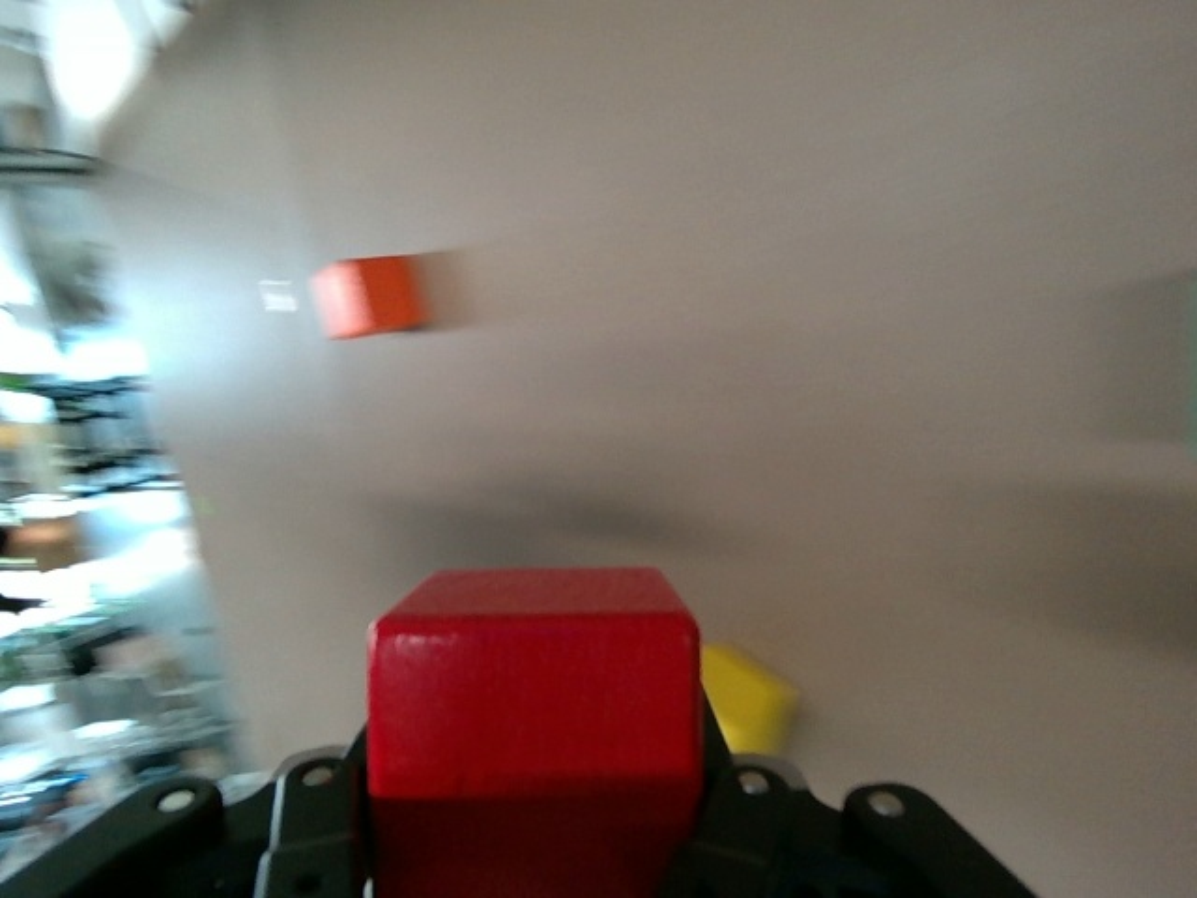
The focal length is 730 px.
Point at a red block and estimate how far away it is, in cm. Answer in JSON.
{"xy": [533, 734], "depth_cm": 11.0}
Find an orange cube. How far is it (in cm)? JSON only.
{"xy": [367, 298], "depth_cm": 50.5}
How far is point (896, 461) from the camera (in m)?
0.297
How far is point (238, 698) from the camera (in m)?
1.206
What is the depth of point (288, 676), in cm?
96.6
